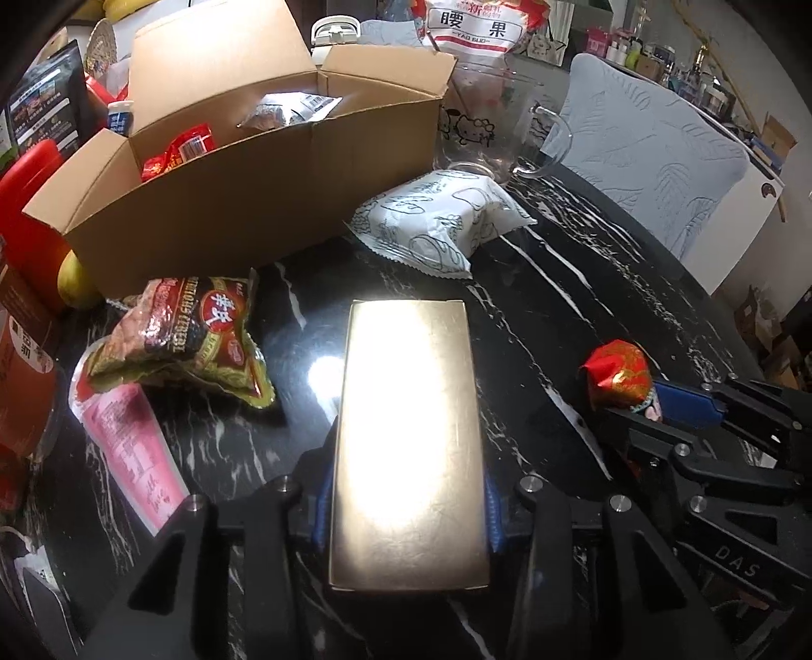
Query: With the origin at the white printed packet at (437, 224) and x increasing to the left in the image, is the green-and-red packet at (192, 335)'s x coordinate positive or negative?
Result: positive
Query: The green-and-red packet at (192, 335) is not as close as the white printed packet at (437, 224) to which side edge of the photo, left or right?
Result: right
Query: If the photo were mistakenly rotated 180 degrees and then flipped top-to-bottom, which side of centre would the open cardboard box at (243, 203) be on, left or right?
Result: right
